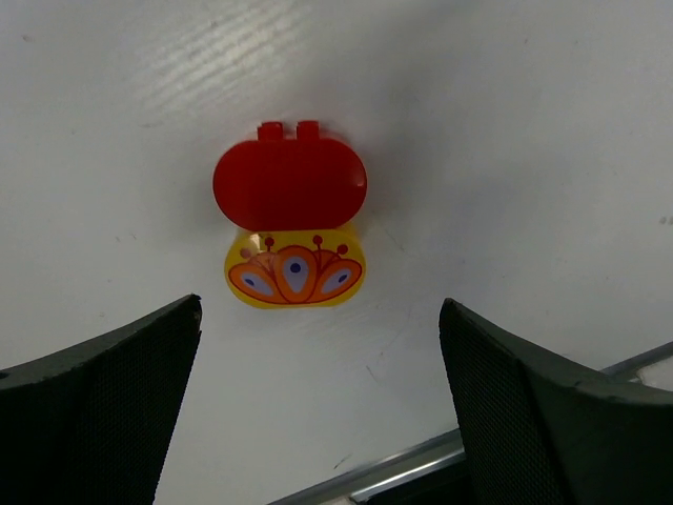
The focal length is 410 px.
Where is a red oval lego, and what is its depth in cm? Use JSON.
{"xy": [277, 181], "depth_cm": 16.7}
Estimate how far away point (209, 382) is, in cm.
24.6
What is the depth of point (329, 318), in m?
0.232
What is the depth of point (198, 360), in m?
0.239
